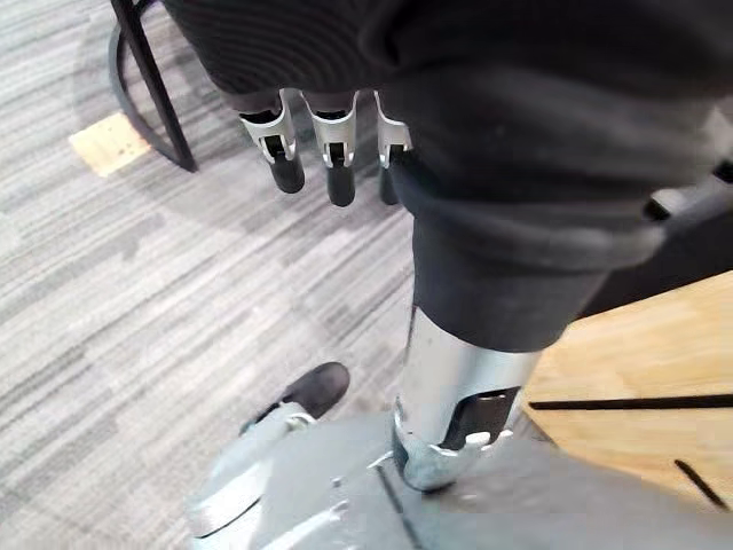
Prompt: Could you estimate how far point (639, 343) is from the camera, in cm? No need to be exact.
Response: 35 cm.

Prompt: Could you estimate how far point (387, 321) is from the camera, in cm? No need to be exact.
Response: 64 cm.

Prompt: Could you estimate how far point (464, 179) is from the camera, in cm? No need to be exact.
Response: 6 cm.

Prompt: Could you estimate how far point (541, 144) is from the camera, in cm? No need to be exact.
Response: 5 cm.

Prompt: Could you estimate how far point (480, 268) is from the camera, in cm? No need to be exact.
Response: 7 cm.

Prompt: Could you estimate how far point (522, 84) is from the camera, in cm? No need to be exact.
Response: 5 cm.

